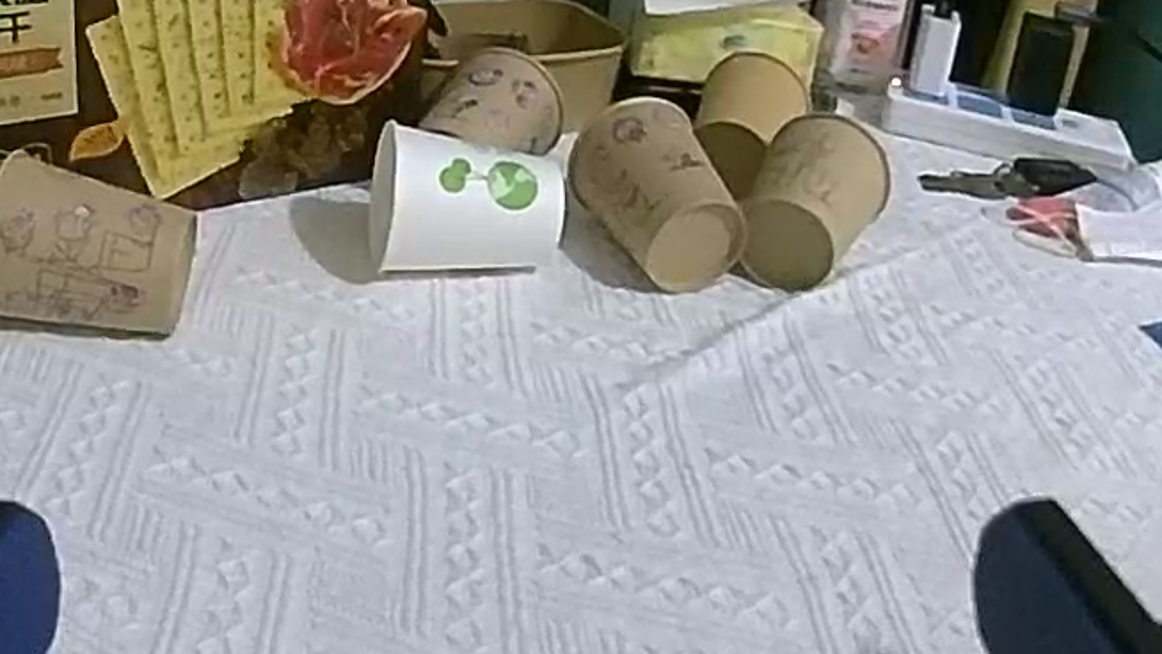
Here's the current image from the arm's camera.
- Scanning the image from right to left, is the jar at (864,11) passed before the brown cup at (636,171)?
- Yes
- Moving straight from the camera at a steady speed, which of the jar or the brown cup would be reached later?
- The jar
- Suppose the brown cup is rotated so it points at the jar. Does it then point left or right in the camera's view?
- Right
